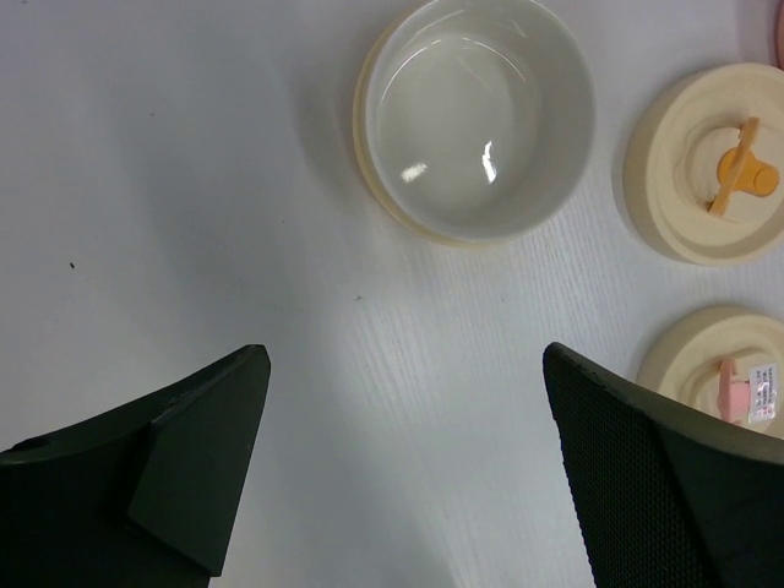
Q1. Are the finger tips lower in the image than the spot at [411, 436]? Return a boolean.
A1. False

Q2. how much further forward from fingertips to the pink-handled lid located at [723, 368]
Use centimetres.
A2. 7.9

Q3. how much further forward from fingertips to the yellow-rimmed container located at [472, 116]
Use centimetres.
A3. 15.6

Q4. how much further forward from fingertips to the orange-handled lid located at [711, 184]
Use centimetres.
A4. 14.7

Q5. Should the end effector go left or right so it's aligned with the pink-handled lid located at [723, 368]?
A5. right

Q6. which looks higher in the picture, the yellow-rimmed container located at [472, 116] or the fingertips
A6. The yellow-rimmed container located at [472, 116]

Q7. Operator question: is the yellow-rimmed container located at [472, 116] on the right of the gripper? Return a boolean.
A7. True

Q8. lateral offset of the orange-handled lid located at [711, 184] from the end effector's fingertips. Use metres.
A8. right by 0.179

